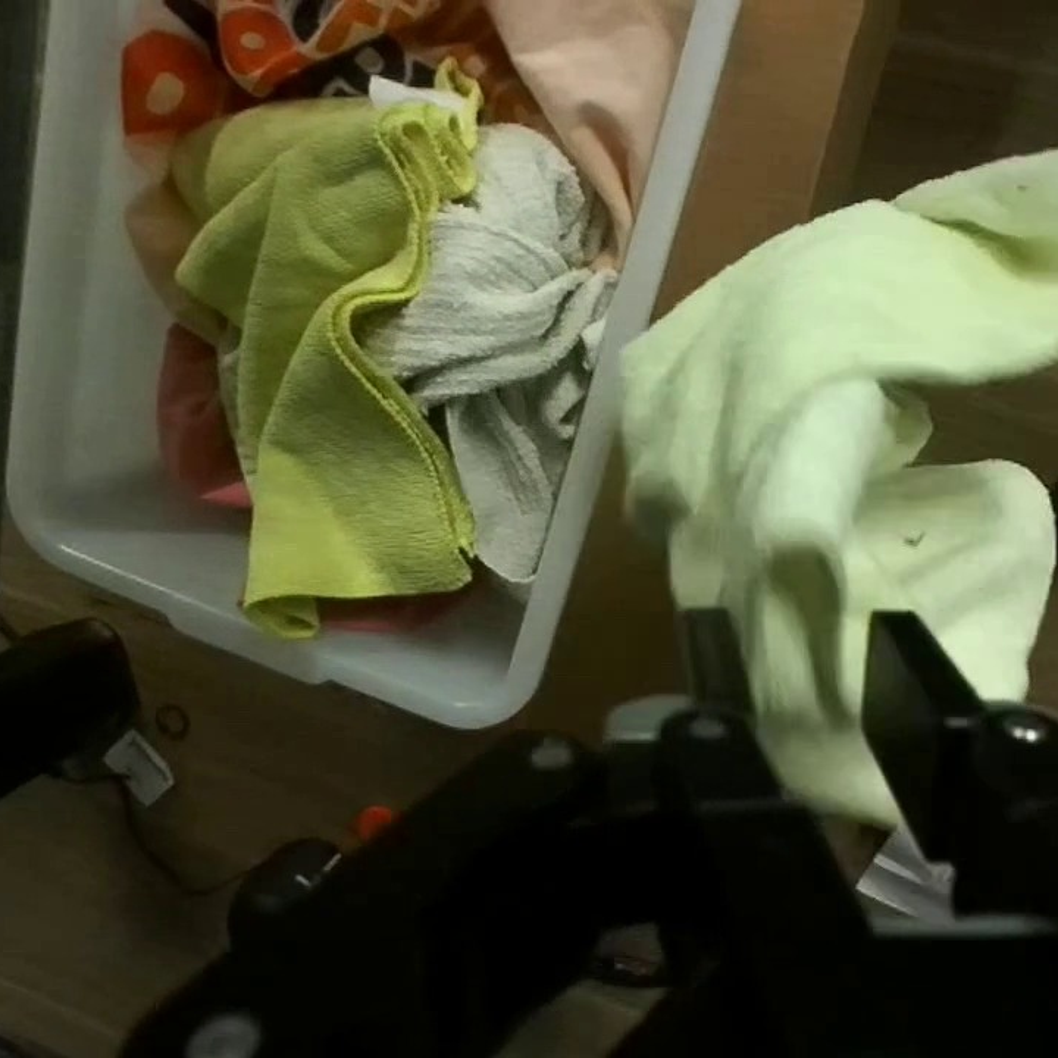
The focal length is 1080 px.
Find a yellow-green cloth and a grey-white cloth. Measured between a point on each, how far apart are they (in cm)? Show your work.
Yellow-green cloth: pixel (318, 178), depth ~ 42.4 cm
Grey-white cloth: pixel (481, 343), depth ~ 40.0 cm
Offset across the image ~ 9.6 cm
Depth offset = 42.4 - 40.0 = 2.4 cm
Distance = sqrt(offset across the image**2 + depth offset**2) = sqrt(9.6**2 + 2.4**2) = 9.9 cm
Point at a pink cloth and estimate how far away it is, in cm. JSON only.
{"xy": [592, 49], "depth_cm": 41.0}
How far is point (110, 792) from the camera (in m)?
1.00
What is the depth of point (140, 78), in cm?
45.6
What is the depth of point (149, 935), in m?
1.03
